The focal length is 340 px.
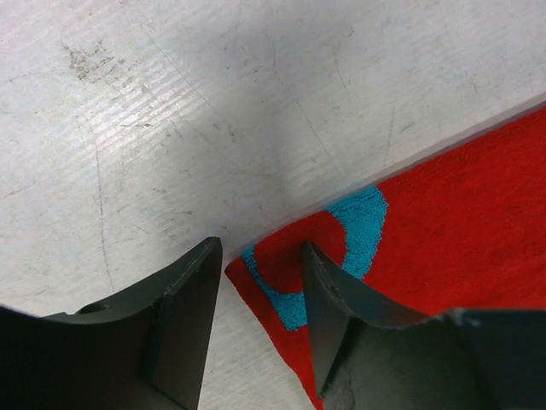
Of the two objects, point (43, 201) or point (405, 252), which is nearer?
point (43, 201)

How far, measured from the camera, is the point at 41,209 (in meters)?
0.137

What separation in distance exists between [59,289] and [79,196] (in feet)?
0.157

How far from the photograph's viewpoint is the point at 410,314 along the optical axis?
2.73 inches

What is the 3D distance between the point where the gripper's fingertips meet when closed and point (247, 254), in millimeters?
9

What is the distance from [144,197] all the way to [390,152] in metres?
0.108

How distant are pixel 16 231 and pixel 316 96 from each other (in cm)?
13.7

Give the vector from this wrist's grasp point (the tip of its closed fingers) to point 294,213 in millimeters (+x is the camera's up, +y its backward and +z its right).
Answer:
(15, -4, 16)

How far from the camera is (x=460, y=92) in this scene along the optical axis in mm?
143

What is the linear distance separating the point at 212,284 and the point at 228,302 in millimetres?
37

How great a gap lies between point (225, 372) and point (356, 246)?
9.9 centimetres

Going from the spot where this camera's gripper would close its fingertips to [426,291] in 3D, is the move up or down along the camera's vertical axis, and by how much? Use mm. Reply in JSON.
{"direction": "down", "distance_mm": 25}

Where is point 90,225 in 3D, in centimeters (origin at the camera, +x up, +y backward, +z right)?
(-0.7, -14.3, -7.8)

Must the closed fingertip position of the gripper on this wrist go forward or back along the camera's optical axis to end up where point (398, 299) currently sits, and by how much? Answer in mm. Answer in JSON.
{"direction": "forward", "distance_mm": 21}

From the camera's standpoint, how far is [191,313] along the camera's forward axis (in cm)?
9.9

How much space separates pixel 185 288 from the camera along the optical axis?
0.304 feet

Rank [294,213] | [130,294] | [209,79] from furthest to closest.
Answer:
[294,213], [209,79], [130,294]

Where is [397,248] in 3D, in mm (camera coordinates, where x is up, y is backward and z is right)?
(-19, -161, 61)

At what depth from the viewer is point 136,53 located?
122 millimetres

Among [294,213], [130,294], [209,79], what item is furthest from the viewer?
[294,213]

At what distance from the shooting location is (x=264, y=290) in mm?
162

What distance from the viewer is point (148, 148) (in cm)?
13.5

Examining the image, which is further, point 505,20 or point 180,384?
point 505,20

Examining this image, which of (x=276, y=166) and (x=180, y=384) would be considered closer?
(x=180, y=384)

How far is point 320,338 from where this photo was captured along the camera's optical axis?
0.295 ft

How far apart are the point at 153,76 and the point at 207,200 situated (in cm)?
5.3

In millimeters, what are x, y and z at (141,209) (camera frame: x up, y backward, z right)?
(0, -143, -56)
